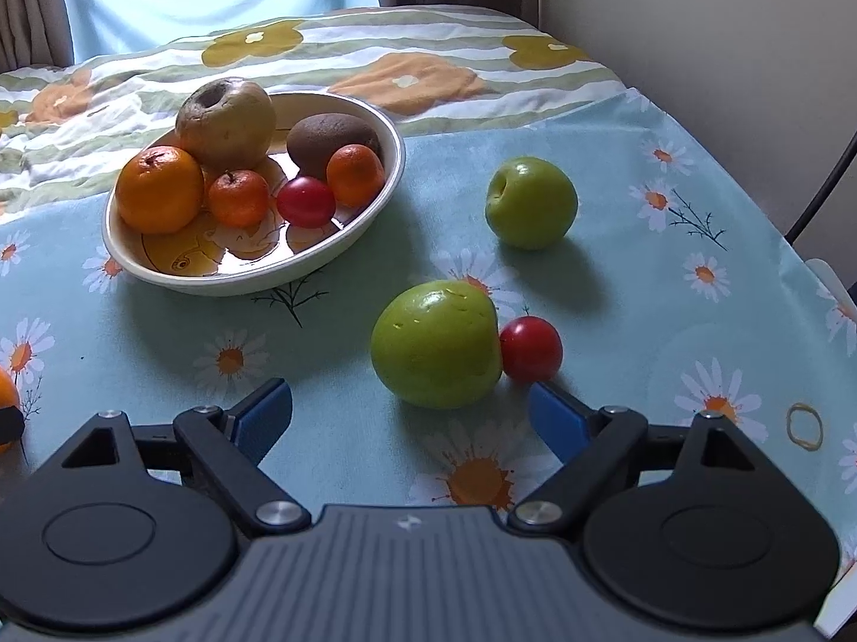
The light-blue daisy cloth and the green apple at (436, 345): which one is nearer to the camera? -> the green apple
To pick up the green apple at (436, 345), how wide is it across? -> ~2.0 inches
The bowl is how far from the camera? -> ~9.5 inches
